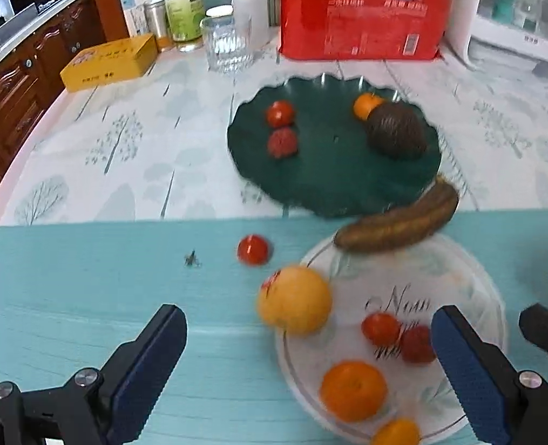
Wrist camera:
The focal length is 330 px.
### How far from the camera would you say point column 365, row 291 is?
About 27.1 centimeters from the camera.

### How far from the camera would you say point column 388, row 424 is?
About 18.9 centimeters from the camera.

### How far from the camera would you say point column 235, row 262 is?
About 29.5 centimeters from the camera.

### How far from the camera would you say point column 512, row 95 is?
About 44.4 centimeters from the camera.

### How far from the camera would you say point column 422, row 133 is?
About 32.3 centimeters from the camera.

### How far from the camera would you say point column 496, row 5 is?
About 37.8 centimeters from the camera.

